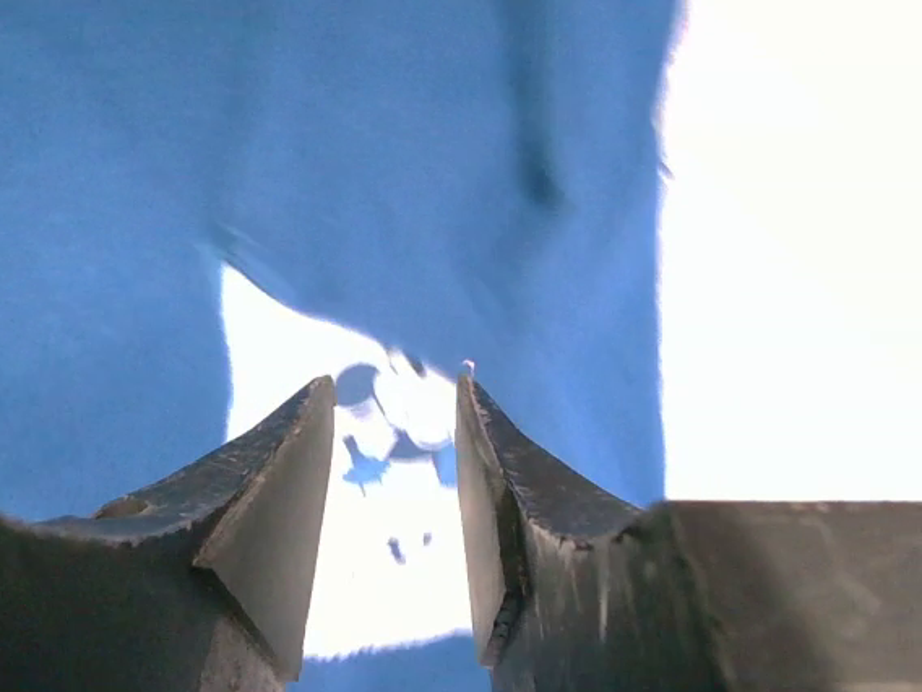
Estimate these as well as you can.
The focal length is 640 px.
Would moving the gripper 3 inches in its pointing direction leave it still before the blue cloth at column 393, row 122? Yes.
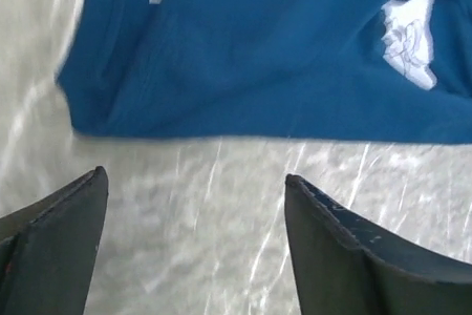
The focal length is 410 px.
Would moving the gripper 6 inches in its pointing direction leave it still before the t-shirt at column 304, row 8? Yes.
